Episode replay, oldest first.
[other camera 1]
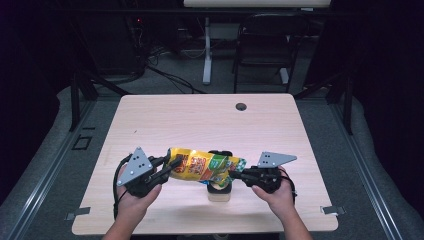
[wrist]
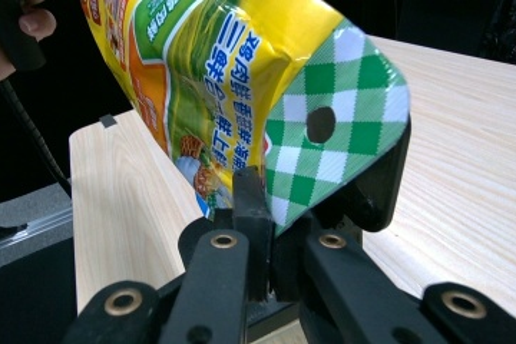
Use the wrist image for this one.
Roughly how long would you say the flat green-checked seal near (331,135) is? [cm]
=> 4
